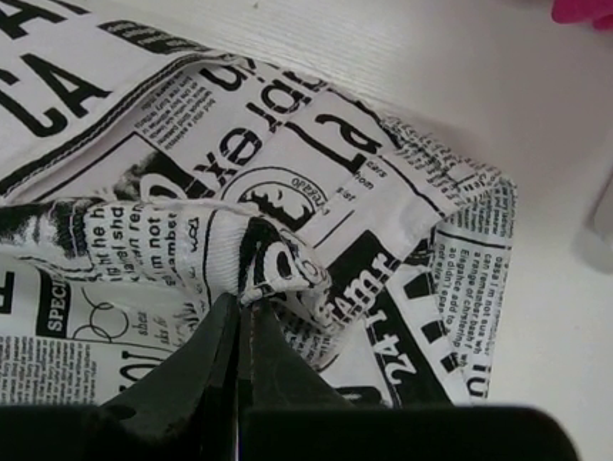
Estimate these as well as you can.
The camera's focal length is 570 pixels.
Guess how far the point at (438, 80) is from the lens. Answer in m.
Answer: 0.305 metres
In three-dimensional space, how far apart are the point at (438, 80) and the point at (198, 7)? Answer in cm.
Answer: 13.1 centimetres
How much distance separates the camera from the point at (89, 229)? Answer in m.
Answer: 0.151 metres
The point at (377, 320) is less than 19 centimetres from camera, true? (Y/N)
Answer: N
